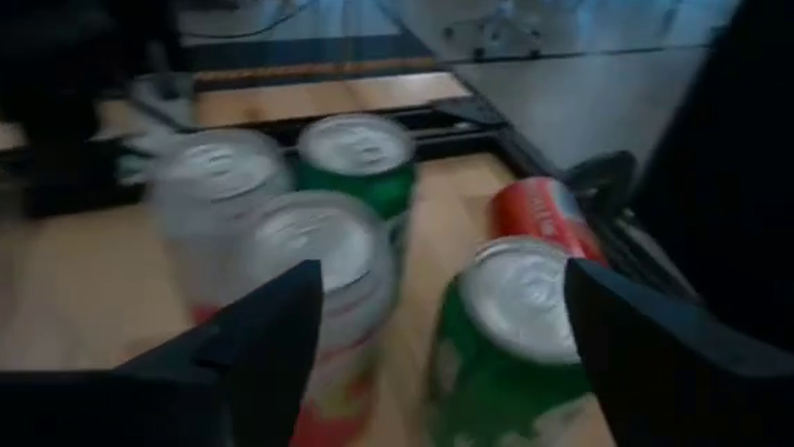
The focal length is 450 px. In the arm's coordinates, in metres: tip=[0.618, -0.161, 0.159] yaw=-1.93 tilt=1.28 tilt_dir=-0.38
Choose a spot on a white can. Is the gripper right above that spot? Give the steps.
White can: pixel (346, 312)
Where the gripper would land: below the image
Error right in the image: about -0.024 m
Error up in the image: about 0.029 m
Image right, in the arm's axes = (cos(yaw), sin(yaw)) = (cos(-1.93), sin(-1.93)) = (-0.352, -0.936)
Image up, in the arm's axes = (-sin(yaw), cos(yaw)) = (0.936, -0.352)
Move = error right * image right + error up * image up = -0.024 * (-0.352, -0.936) + 0.029 * (0.936, -0.352) = (0.036, 0.012) m
Goal = tip + move = (0.618, -0.161) + (0.036, 0.012) = (0.654, -0.149) m
Distance to move = sqrt(0.036^2 + 0.012^2) = 0.038 m
Lined up (within 0.02 m)? 0.038 >= 0.02, so no
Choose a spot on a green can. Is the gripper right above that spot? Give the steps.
Green can: pixel (510, 329)
Where the gripper would land: below the image
Error right in the image: about 0.033 m
Error up in the image: about 0.019 m
Image right, in the arm's axes = (cos(yaw), sin(yaw)) = (cos(-1.93), sin(-1.93)) = (-0.352, -0.936)
Image up, in the arm's axes = (-sin(yaw), cos(yaw)) = (0.936, -0.352)
Move = error right * image right + error up * image up = 0.033 * (-0.352, -0.936) + 0.019 * (0.936, -0.352) = (0.006, -0.038) m
Goal = tip + move = (0.618, -0.161) + (0.006, -0.038) = (0.624, -0.199) m
Distance to move = sqrt(0.006^2 + (-0.038)^2) = 0.038 m
Lined up (within 0.02 m)? 0.038 >= 0.02, so no
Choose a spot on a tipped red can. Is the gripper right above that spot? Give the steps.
Tipped red can: pixel (542, 210)
Where the gripper would land: below the image
Error right in the image: about 0.092 m
Error up in the image: about 0.151 m
Image right, in the arm's axes = (cos(yaw), sin(yaw)) = (cos(-1.93), sin(-1.93)) = (-0.352, -0.936)
Image up, in the arm's axes = (-sin(yaw), cos(yaw)) = (0.936, -0.352)
Move = error right * image right + error up * image up = 0.092 * (-0.352, -0.936) + 0.151 * (0.936, -0.352) = (0.109, -0.139) m
Goal = tip + move = (0.618, -0.161) + (0.109, -0.139) = (0.727, -0.300) m
Distance to move = sqrt(0.109^2 + (-0.139)^2) = 0.177 m
Lined up (within 0.02 m)? 0.177 >= 0.02, so no
